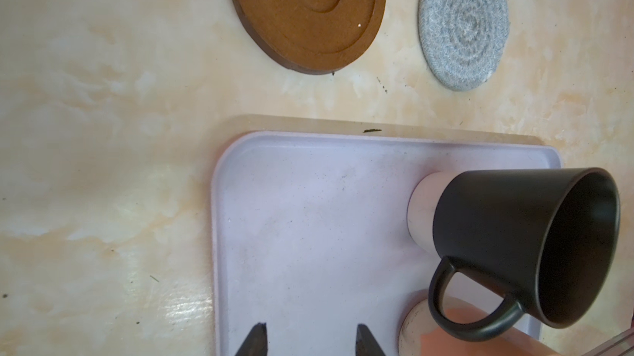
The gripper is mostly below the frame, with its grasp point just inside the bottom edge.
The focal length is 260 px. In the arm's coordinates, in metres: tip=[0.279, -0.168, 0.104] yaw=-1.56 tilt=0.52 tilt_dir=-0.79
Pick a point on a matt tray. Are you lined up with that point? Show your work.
Matt tray: at (306, 243)
Where the gripper would land: (257, 254)
Error right in the picture: about 0.037 m
Error up in the picture: about 0.003 m
Picture right, in the arm's axes = (cos(yaw), sin(yaw)) = (cos(-1.56), sin(-1.56)) = (0.011, -1.000)
Picture up, in the arm's axes = (-sin(yaw), cos(yaw)) = (1.000, 0.011)
Move = error right * picture right + error up * picture up = 0.037 * (0.011, -1.000) + 0.003 * (1.000, 0.011) = (0.003, -0.037) m
Goal = tip + move = (0.279, -0.168) + (0.003, -0.037) = (0.282, -0.205) m
Length of the move = sqrt(0.003^2 + (-0.037)^2) = 0.037 m
Lined up (within 0.02 m)? 0.037 >= 0.02, so no
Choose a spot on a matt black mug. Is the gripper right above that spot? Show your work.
Matt black mug: at (505, 224)
Where the gripper would land: (257, 254)
Error right in the picture: about 0.128 m
Error up in the picture: about 0.026 m
Picture right, in the arm's axes = (cos(yaw), sin(yaw)) = (cos(-1.56), sin(-1.56)) = (0.011, -1.000)
Picture up, in the arm's axes = (-sin(yaw), cos(yaw)) = (1.000, 0.011)
Move = error right * picture right + error up * picture up = 0.128 * (0.011, -1.000) + 0.026 * (1.000, 0.011) = (0.027, -0.128) m
Goal = tip + move = (0.279, -0.168) + (0.027, -0.128) = (0.306, -0.296) m
Length of the move = sqrt(0.027^2 + (-0.128)^2) = 0.131 m
Lined up (within 0.02 m)? 0.131 >= 0.02, so no
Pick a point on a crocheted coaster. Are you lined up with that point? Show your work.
Crocheted coaster: at (463, 25)
Where the gripper would land: (257, 254)
Error right in the picture: about 0.179 m
Error up in the picture: about 0.169 m
Picture right, in the arm's axes = (cos(yaw), sin(yaw)) = (cos(-1.56), sin(-1.56)) = (0.011, -1.000)
Picture up, in the arm's axes = (-sin(yaw), cos(yaw)) = (1.000, 0.011)
Move = error right * picture right + error up * picture up = 0.179 * (0.011, -1.000) + 0.169 * (1.000, 0.011) = (0.171, -0.177) m
Goal = tip + move = (0.279, -0.168) + (0.171, -0.177) = (0.450, -0.345) m
Length of the move = sqrt(0.171^2 + (-0.177)^2) = 0.246 m
Lined up (within 0.02 m)? 0.246 >= 0.02, so no
